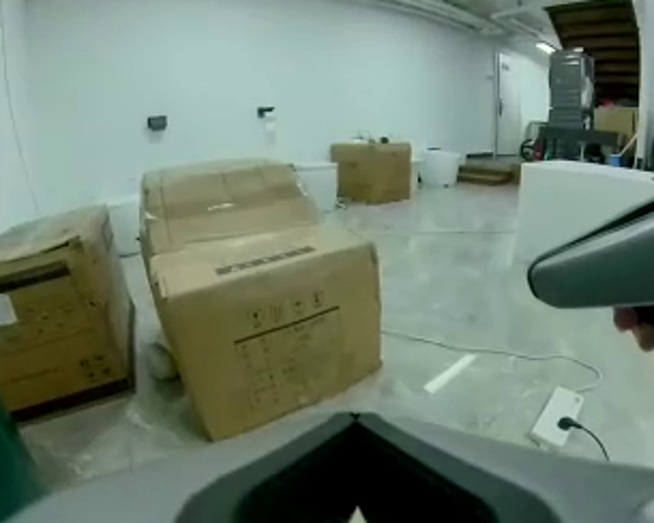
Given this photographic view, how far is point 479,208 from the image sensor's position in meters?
2.90

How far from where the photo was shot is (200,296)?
0.64 metres

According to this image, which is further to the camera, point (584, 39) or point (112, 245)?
point (584, 39)

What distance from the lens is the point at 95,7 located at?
6.539ft

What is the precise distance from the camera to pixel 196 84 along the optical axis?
8.764ft

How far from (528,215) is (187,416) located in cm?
188.7

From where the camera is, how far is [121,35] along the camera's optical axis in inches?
86.27

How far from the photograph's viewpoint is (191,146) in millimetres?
2819

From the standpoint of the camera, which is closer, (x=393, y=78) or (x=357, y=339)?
(x=357, y=339)

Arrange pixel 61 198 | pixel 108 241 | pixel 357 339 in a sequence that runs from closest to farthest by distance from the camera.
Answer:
pixel 357 339, pixel 108 241, pixel 61 198

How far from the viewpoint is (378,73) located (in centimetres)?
361.6

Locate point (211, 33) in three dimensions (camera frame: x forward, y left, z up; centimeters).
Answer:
(257.9, 109.9, 210.6)

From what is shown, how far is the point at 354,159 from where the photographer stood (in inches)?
129.28

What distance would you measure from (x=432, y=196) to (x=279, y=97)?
78.36 inches

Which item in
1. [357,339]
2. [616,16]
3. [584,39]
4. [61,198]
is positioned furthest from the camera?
[584,39]

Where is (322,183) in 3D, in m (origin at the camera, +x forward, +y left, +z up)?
(3.014, 0.044, 0.738)

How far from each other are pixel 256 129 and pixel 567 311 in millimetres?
3006

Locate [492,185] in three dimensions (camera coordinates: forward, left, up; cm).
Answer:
(419.3, -232.4, 108.3)

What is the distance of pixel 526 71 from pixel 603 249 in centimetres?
732.2

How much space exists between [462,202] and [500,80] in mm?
3490

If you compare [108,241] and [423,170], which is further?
[423,170]

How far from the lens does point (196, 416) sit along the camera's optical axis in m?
0.86

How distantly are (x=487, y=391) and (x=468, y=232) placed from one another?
161.9 centimetres
